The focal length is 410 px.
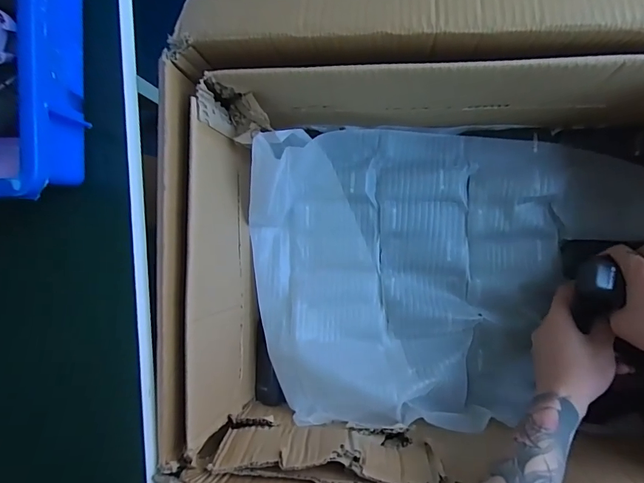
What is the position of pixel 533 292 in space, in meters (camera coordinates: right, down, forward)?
(0.247, 0.060, 0.479)

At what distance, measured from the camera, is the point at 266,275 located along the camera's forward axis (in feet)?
1.72

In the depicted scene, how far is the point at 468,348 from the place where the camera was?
1.652 feet

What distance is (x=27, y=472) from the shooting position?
0.38m

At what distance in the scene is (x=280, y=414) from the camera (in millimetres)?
508

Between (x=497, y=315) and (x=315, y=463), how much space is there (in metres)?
0.27

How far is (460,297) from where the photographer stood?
510mm

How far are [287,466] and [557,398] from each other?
25.2 centimetres

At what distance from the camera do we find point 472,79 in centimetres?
37.9

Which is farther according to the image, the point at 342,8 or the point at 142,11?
the point at 142,11

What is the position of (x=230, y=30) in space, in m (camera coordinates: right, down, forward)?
(-0.084, -0.196, 0.382)

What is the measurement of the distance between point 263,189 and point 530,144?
32.1 centimetres

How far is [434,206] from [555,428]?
10.39 inches

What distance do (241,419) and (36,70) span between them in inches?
15.35

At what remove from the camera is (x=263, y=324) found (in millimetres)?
515

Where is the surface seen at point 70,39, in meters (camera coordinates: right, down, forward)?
(-0.223, -0.179, 0.369)

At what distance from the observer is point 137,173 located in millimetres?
399

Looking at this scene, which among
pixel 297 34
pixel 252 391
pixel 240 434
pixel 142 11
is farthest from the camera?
pixel 142 11

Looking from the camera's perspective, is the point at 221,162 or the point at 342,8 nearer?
the point at 342,8

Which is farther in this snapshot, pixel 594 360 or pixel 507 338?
pixel 507 338

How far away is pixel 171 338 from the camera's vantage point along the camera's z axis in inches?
15.70

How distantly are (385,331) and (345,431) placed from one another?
0.13 meters

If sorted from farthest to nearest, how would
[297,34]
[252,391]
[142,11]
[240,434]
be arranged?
[142,11], [252,391], [240,434], [297,34]
